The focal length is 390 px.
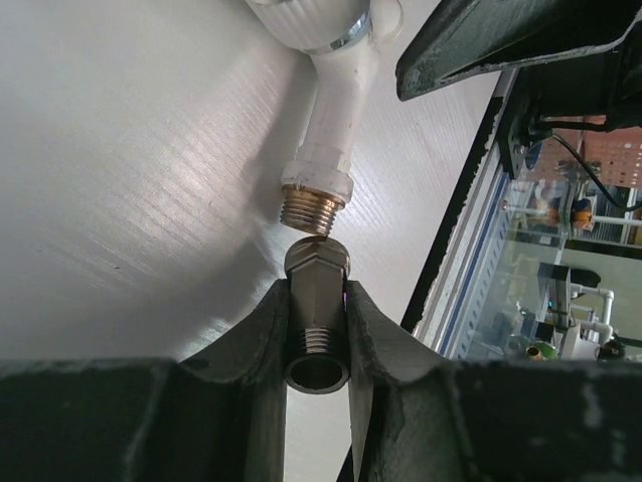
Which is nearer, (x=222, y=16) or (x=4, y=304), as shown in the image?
(x=4, y=304)

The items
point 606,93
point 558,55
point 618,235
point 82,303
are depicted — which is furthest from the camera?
point 618,235

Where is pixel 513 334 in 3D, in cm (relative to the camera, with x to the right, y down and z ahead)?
(27.2, 13.2, 54.6)

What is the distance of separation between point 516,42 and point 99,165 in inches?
5.10

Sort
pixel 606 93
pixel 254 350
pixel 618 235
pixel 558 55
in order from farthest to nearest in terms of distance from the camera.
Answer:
pixel 618 235 > pixel 606 93 > pixel 558 55 > pixel 254 350

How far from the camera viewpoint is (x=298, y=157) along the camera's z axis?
0.143 m

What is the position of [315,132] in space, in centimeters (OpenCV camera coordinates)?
(-0.2, -3.9, 14.2)

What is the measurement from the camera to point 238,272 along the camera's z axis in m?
0.144

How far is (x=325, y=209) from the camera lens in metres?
0.143

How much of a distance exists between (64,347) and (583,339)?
3.644 ft

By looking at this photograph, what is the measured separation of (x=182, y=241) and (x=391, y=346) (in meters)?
0.075

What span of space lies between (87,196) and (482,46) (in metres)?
0.119

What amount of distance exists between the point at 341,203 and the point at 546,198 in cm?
54.4

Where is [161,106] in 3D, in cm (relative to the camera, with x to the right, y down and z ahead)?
(-4.6, -3.9, 11.2)

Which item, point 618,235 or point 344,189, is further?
point 618,235

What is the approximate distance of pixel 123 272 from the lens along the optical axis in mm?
111

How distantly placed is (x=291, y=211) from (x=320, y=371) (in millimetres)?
56

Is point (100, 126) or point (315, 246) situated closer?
point (100, 126)

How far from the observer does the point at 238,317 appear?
0.484ft

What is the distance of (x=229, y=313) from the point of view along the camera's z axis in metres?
0.144

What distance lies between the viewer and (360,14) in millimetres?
125

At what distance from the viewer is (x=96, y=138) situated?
100mm

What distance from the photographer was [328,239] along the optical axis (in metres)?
0.145
